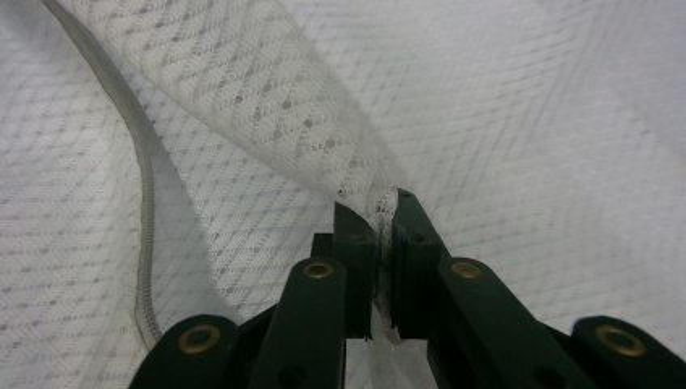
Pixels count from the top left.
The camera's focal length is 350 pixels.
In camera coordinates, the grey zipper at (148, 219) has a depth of 13.1 centimetres.
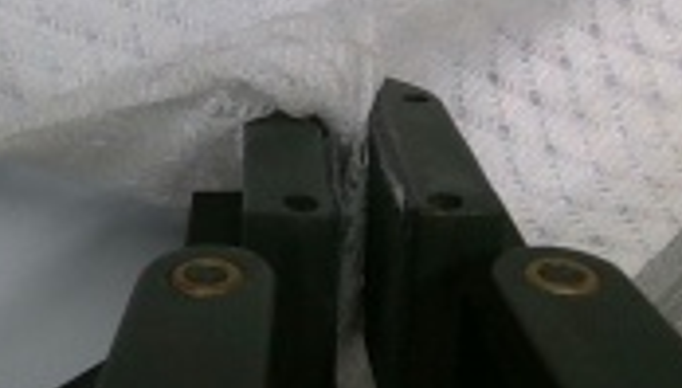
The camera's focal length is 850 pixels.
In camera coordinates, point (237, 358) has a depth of 6.4 centimetres.
